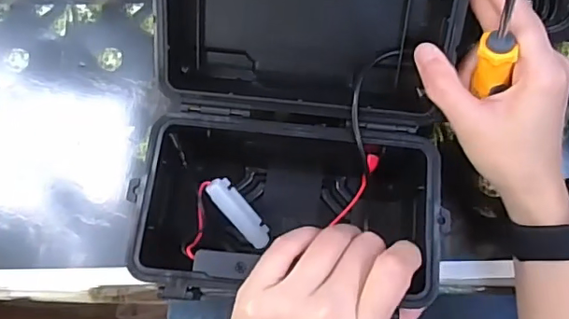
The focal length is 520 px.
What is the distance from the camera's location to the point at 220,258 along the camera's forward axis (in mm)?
302

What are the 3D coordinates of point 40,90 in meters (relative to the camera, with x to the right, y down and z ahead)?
(-0.187, -0.055, 0.411)

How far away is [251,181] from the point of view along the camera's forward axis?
1.272 ft

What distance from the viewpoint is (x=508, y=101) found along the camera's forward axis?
288 millimetres

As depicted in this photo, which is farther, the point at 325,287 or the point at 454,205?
the point at 454,205

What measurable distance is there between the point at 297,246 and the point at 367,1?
0.152m

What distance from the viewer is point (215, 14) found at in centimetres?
32.4

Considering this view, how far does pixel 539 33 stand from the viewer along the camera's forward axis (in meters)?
0.269

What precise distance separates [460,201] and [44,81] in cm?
33.0

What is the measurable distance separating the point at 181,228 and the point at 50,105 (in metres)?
0.152

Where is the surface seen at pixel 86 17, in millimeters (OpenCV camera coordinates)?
(-158, -115, 420)

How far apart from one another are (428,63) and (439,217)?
90mm

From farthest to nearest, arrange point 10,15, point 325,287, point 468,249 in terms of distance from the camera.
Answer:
point 10,15 > point 468,249 > point 325,287

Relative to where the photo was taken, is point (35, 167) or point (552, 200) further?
point (35, 167)

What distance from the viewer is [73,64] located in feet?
1.358

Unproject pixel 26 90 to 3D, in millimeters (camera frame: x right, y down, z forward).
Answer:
(-198, -55, 412)

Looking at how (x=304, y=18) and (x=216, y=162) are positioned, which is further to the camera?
(x=216, y=162)

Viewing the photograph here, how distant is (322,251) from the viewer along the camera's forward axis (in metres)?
0.289

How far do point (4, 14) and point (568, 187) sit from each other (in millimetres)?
434

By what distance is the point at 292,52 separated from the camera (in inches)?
13.12

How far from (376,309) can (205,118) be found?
0.486 ft

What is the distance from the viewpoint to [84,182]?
1.308 ft

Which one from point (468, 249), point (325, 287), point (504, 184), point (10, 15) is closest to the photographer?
point (325, 287)
